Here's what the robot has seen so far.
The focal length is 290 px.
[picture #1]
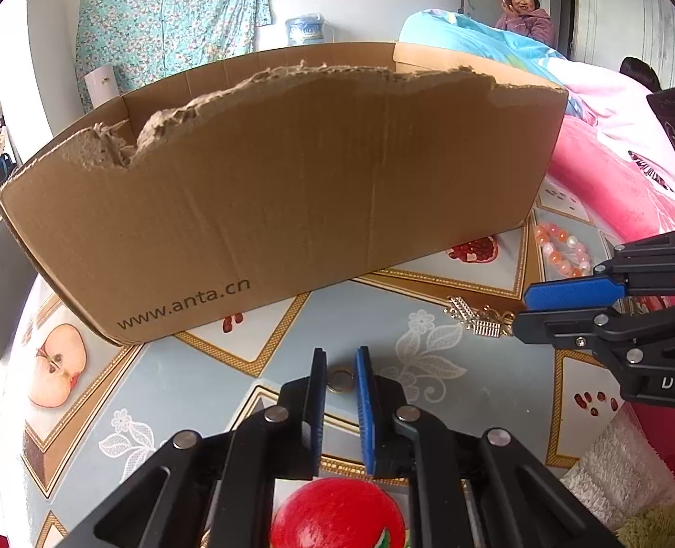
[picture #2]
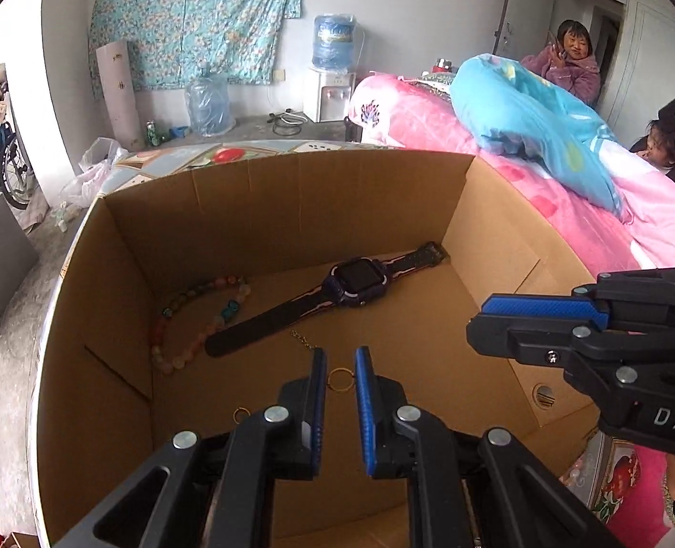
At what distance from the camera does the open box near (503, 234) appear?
8.2 inches
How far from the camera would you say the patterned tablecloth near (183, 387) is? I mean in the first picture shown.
4.7 inches
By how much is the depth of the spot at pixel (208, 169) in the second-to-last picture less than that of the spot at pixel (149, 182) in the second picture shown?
2.8 inches
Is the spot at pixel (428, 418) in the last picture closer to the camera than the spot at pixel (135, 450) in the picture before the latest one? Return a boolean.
true
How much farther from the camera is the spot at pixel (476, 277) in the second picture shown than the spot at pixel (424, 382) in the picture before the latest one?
5.2 inches
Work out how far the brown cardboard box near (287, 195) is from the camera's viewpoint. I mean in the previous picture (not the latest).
4.3 inches
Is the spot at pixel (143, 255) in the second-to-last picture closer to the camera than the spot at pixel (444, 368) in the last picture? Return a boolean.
true
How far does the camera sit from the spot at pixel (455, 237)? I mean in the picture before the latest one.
6.7 inches
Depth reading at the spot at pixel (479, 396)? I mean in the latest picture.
7.6 inches
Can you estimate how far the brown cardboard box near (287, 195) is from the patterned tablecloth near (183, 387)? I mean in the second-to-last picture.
4.0 inches
